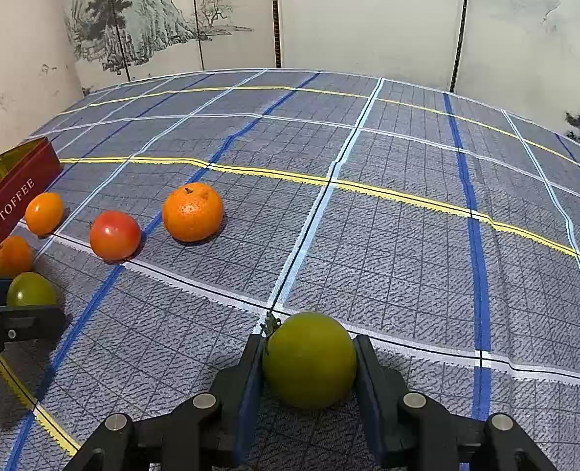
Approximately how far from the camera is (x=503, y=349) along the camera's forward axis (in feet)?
0.367

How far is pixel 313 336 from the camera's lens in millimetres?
96

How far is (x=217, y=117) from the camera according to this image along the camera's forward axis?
0.327 m

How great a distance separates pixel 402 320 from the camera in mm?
132

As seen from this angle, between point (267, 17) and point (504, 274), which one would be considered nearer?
point (504, 274)

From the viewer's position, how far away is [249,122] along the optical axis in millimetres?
306

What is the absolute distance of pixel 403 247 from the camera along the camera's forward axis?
16.5 centimetres

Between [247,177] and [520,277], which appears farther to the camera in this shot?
[247,177]

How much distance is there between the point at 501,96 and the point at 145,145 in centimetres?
79.1

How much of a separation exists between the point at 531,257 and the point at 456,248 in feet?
0.201

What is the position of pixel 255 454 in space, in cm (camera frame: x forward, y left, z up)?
(9.3, 1.5, -8.4)

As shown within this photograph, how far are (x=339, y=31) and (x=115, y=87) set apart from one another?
1.960 ft

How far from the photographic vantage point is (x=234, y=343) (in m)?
0.130

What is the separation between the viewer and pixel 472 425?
59 millimetres

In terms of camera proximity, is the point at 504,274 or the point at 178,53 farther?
the point at 178,53

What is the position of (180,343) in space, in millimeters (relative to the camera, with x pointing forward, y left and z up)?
(131, 53, -50)

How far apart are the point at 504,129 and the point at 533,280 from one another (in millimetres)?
278
